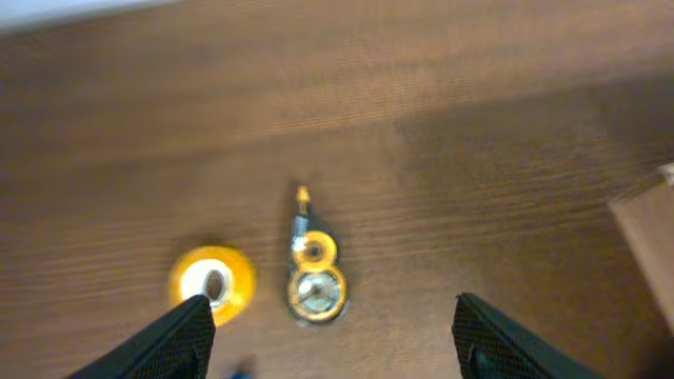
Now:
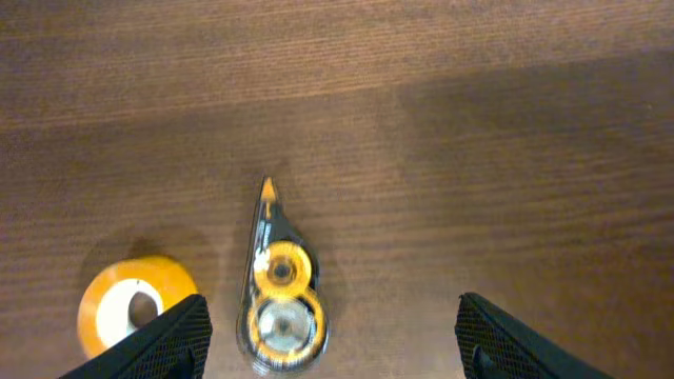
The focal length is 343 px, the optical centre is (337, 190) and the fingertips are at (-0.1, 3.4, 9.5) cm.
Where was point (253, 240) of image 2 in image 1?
[292, 230]
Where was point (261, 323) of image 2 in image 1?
[300, 290]
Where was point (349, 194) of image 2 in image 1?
[361, 196]
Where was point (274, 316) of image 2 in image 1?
[309, 284]
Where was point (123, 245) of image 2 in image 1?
[199, 237]
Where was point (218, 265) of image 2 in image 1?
[267, 250]
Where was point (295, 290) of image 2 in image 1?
[324, 265]
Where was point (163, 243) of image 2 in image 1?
[227, 236]
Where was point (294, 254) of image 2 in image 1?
[322, 239]
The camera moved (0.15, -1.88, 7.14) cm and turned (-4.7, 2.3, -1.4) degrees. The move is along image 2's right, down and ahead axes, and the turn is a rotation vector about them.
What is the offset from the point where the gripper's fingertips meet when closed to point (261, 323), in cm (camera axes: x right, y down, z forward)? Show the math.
In image 1: (300, 290)
Lens distortion: small
Corrected for the turn = (300, 290) rotated by (4.7, -2.3, 1.4) degrees = (285, 259)
Shift in y = 259 - 323 = -64 px
Pixels from centre = 259 - 190 = 69 px
Depth = (focal length × move down - pixels from centre × move ahead) / shift = (343 × (-1.88) - 69 × 7.14) / (-64) = (-644.84 - 492.66) / (-64) = -1137.5 / (-64) = 17.8 cm
Right of the camera = (x - centre x) × depth / focal length = (261 - 337) × 17.8 / 343 = -3.9 cm
Down from the camera = (y - centre y) × depth / focal length = (323 - 190) × 17.8 / 343 = 6.9 cm
From the fingertips = (right, down, depth) - fingertips = (-3.9, 6.9, 17.8) - (-0.1, 3.4, 9.5) = (-3.8, 3.5, 8.3) cm
Between the fingers? no
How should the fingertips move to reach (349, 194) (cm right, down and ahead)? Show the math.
In image 1: (361, 196)
Lens distortion: small
Corrected for the turn = (361, 196) rotated by (4.7, -2.3, 1.4) degrees = (347, 168)
Shift in y = 168 - 194 = -26 px
Pixels from centre = 168 - 190 = -22 px
Depth = (focal length × move down - pixels from centre × move ahead) / shift = (343 × (-1.88) - (-22) × 7.14) / (-26) = (-644.84 - (-157.08)) / (-26) = -487.76 / (-26) = 18.8 cm
Right of the camera = (x - centre x) × depth / focal length = (349 - 337) × 18.8 / 343 = 0.7 cm
Down from the camera = (y - centre y) × depth / focal length = (194 - 190) × 18.8 / 343 = 0.2 cm
From the fingertips = (right, down, depth) - fingertips = (0.7, 0.2, 18.8) - (-0.1, 3.4, 9.5) = (0.8, -3.2, 9.3) cm
Between the fingers? no
